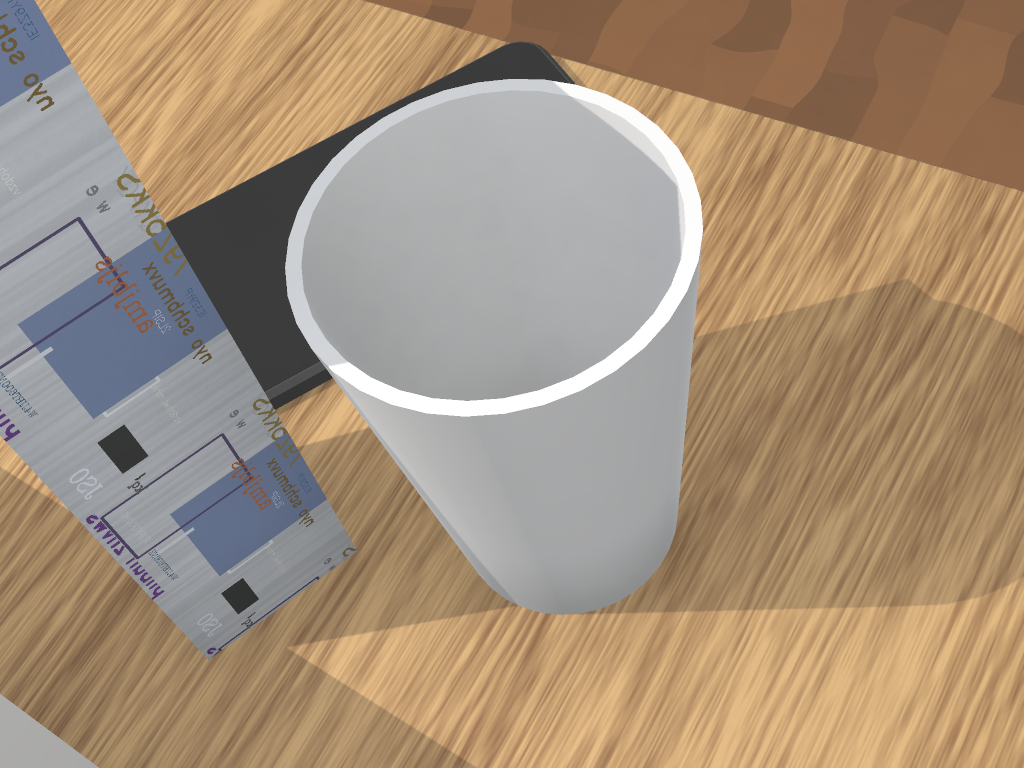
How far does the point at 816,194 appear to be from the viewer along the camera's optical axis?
14.99 inches

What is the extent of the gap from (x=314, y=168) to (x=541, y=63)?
73mm

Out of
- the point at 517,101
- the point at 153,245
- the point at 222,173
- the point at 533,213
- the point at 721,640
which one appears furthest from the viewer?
the point at 222,173

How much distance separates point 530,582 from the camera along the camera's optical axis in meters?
0.309

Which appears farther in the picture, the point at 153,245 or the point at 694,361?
the point at 694,361

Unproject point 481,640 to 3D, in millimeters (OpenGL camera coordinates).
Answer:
(-7, -60, -328)

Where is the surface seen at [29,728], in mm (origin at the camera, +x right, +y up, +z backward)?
(-83, -59, -243)

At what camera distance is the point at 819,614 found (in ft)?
1.043

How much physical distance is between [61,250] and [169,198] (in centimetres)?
19.6

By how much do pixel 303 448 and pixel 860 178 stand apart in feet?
0.543

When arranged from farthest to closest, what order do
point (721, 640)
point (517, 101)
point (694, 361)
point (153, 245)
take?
point (694, 361), point (721, 640), point (517, 101), point (153, 245)

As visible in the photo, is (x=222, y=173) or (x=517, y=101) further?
(x=222, y=173)

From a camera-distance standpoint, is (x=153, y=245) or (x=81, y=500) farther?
(x=81, y=500)

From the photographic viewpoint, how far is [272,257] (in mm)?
389

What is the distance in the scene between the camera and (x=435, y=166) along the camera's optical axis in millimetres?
280

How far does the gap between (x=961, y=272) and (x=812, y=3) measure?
1065 mm

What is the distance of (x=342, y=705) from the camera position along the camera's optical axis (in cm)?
32.5

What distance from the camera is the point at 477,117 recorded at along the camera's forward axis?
27.4cm

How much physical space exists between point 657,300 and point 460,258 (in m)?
0.043

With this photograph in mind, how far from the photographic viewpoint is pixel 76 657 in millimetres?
343

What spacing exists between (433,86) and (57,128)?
213 mm

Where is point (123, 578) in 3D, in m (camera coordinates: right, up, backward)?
(-0.097, -0.049, -0.352)

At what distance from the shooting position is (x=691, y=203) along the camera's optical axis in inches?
9.72
